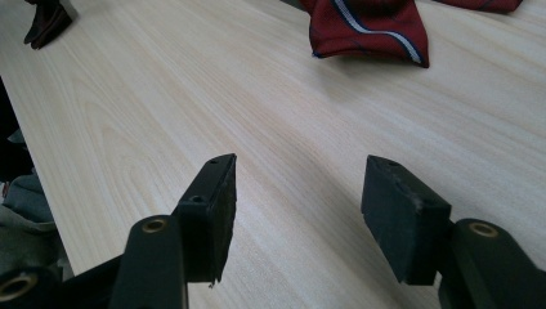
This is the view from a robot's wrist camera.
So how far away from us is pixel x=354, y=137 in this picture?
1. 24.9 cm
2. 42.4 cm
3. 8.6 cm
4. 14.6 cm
4

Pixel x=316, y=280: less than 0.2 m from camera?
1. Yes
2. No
1

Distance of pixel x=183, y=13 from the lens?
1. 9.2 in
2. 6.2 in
1

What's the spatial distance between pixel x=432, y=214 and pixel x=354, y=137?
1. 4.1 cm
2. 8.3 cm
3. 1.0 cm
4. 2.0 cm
2

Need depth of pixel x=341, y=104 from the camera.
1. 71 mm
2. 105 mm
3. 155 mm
3

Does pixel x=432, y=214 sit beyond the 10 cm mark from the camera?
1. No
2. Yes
1

